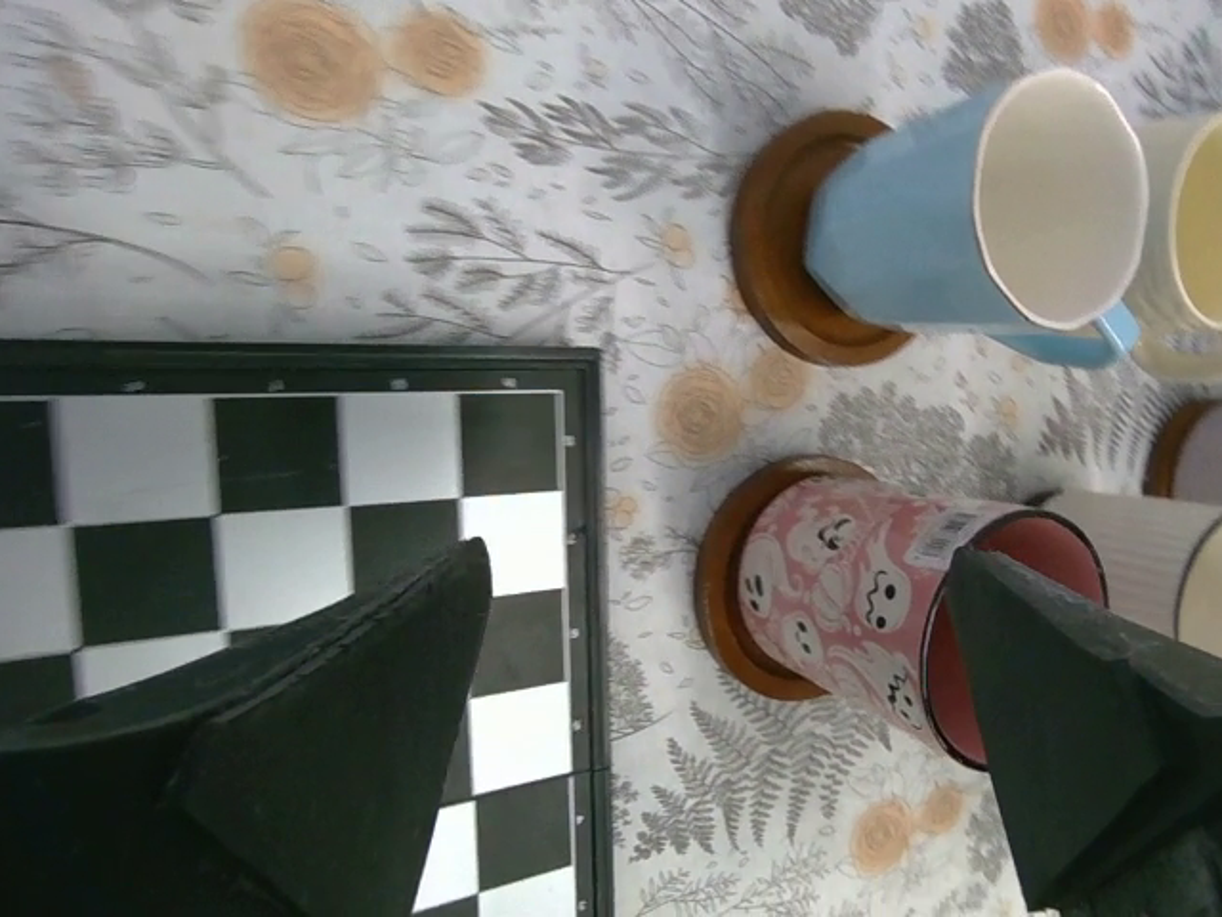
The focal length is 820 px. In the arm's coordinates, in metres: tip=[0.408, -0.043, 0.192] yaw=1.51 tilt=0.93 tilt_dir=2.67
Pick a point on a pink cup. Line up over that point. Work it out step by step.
Pink cup: pixel (850, 543)
Spot straight below the gripper: (512, 499)
Gap right in the image ≈ 0.104 m
Gap up in the image ≈ -0.015 m
Image right, in the arm's axes = (cos(yaw), sin(yaw)) = (cos(1.51), sin(1.51)) = (0.061, 0.998)
Image up, in the arm's axes = (-sin(yaw), cos(yaw)) = (-0.998, 0.061)
Move = gap right × image right + gap up × image up = 0.104 × (0.061, 0.998) + (-0.015) × (-0.998, 0.061) = (0.021, 0.103) m
New position = tip + move = (0.408, -0.043) + (0.021, 0.103) = (0.429, 0.060) m
Distance to move = √(0.021² + 0.103²) = 0.105 m
Lined up before moving (within 0.02 m)? 0.105 ≥ 0.02, so no
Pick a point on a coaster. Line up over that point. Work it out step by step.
Coaster: pixel (816, 333)
Spot straight below the gripper: (512, 499)
Gap right in the image ≈ 0.132 m
Gap up in the image ≈ 0.066 m
Image right, in the arm's axes = (cos(yaw), sin(yaw)) = (cos(1.51), sin(1.51)) = (0.061, 0.998)
Image up, in the arm's axes = (-sin(yaw), cos(yaw)) = (-0.998, 0.061)
Move = gap right × image right + gap up × image up = 0.132 × (0.061, 0.998) + 0.066 × (-0.998, 0.061) = (-0.058, 0.136) m
New position = tip + move = (0.408, -0.043) + (-0.058, 0.136) = (0.350, 0.093) m
Distance to move = √((-0.058)² + 0.136²) = 0.148 m
Lined up before moving (within 0.02 m)? 0.148 ≥ 0.02, so no
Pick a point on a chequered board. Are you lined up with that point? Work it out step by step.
Chequered board: pixel (165, 507)
Spot straight below the gripper: (512, 499)
Gap right in the image ≈ -0.101 m
Gap up in the image ≈ 0.001 m
Image right, in the arm's axes = (cos(yaw), sin(yaw)) = (cos(1.51), sin(1.51)) = (0.061, 0.998)
Image up, in the arm's axes = (-sin(yaw), cos(yaw)) = (-0.998, 0.061)
Move = gap right × image right + gap up × image up = -0.101 × (0.061, 0.998) + 0.001 × (-0.998, 0.061) = (-0.007, -0.101) m
New position = tip + move = (0.408, -0.043) + (-0.007, -0.101) = (0.401, -0.144) m
Distance to move = √((-0.007)² + (-0.101)²) = 0.101 m
Lined up (within 0.02 m)? 0.101 ≥ 0.02, so no
